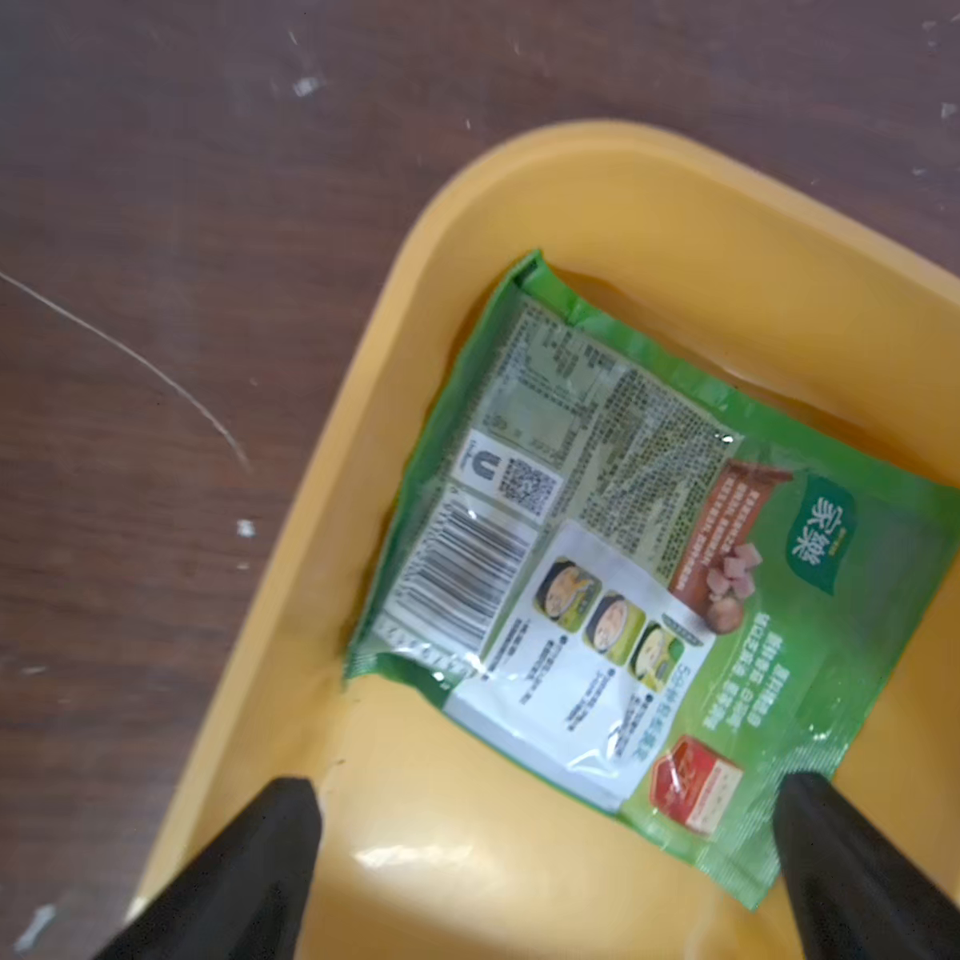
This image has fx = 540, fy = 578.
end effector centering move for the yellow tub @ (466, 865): 2cm to the left, 9cm down
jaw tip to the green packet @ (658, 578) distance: 9cm
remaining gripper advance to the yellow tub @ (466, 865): 4cm
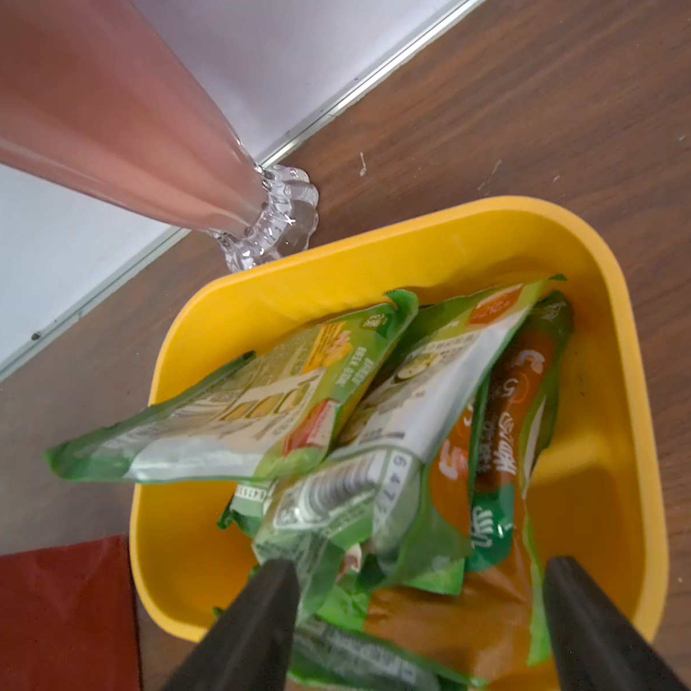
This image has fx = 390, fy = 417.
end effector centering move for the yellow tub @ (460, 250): 2cm to the right, 5cm up
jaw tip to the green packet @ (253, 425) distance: 8cm
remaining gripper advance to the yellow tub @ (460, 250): 11cm
